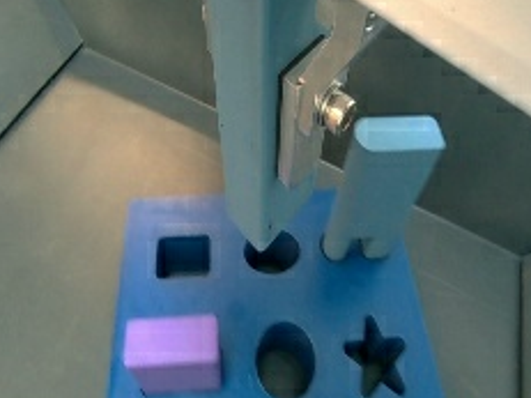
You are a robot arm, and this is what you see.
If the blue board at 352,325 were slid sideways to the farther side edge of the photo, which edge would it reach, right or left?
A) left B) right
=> A) left
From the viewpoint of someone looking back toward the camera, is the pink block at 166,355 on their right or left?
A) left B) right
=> B) right
